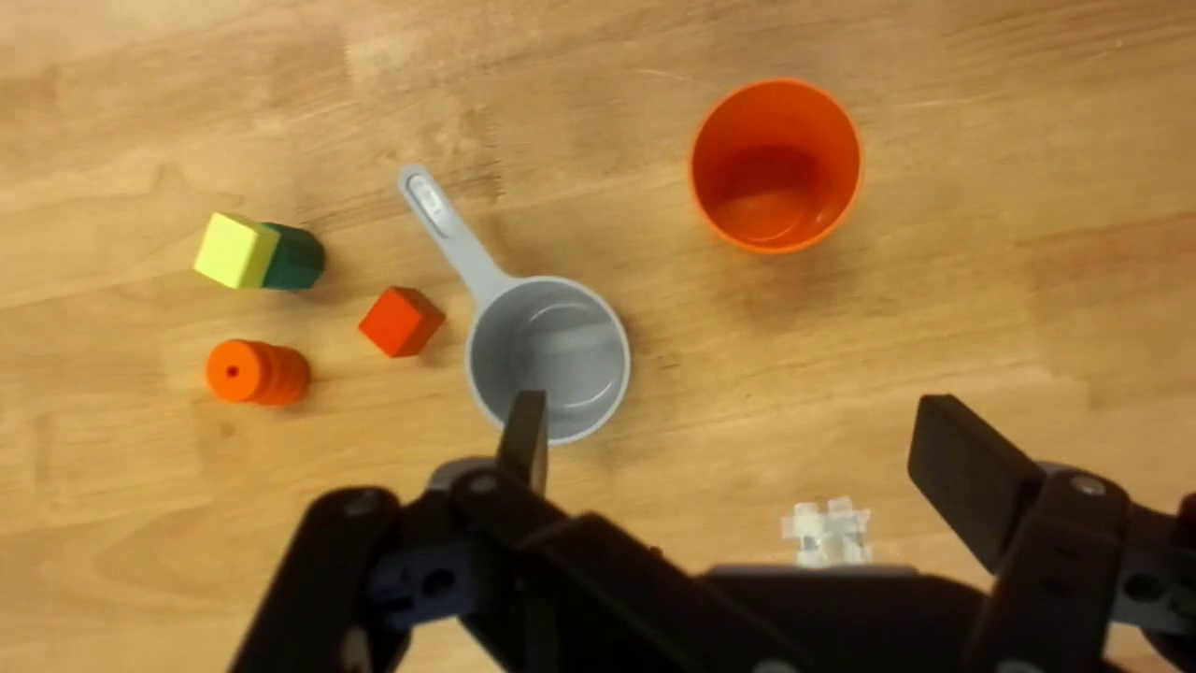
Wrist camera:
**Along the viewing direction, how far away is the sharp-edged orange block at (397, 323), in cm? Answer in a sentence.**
The sharp-edged orange block at (397, 323) appears at a camera distance of 38.8 centimetres.

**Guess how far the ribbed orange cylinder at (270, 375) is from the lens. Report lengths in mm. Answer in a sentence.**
From where the picture was taken, the ribbed orange cylinder at (270, 375) is about 401 millimetres away.

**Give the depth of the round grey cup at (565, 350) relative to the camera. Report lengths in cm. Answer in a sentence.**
The camera is separated from the round grey cup at (565, 350) by 40.5 centimetres.

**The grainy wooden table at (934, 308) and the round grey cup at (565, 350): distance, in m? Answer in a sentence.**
The grainy wooden table at (934, 308) and the round grey cup at (565, 350) are 0.207 metres apart.

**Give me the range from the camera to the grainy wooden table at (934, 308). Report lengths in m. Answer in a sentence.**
In this image, the depth of the grainy wooden table at (934, 308) is roughly 0.375 metres.

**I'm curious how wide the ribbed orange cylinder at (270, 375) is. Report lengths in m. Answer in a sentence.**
Edge to edge, the ribbed orange cylinder at (270, 375) spans 0.037 metres.

